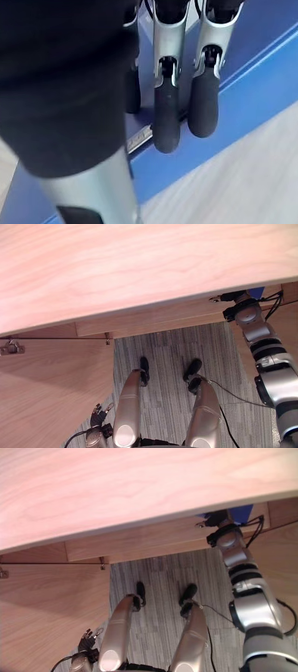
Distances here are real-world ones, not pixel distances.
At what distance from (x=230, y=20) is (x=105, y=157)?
0.092 meters

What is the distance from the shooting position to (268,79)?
0.137m

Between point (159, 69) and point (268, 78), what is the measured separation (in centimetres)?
6.4

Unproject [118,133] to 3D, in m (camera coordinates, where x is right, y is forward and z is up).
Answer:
(-0.008, 0.060, -0.006)

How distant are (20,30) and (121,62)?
21 mm

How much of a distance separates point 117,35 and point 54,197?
0.045 meters

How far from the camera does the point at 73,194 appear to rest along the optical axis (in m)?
0.058

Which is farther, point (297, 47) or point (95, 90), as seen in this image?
point (297, 47)

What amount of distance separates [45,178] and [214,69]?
3.56 inches

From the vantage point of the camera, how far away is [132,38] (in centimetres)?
5.7

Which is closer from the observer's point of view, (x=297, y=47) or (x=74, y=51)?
(x=74, y=51)

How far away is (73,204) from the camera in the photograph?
59 millimetres

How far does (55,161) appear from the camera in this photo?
0.056 metres

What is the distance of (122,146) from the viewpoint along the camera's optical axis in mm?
63

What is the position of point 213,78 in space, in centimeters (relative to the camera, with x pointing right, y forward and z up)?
(3.1, 11.5, 1.6)

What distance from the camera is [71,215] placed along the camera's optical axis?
6.1 cm

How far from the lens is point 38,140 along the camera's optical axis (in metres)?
0.053

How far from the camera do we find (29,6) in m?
0.039

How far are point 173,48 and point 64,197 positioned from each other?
0.299 ft

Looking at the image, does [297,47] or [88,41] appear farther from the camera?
[297,47]

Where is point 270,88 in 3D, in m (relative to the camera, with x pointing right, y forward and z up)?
(0.070, 0.137, 0.013)
